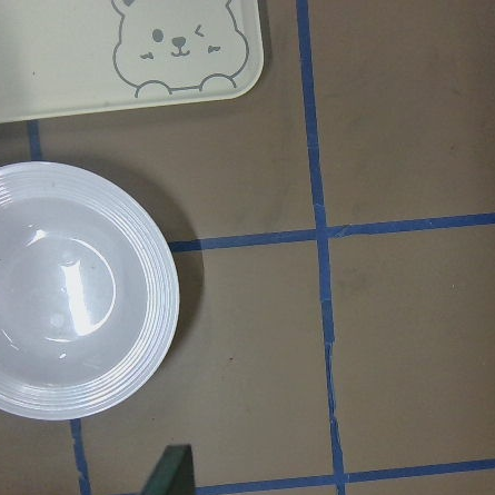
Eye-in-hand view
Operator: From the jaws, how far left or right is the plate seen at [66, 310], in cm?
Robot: 23.4cm to the left.
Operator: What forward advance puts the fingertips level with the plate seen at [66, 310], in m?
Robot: 0.308m.
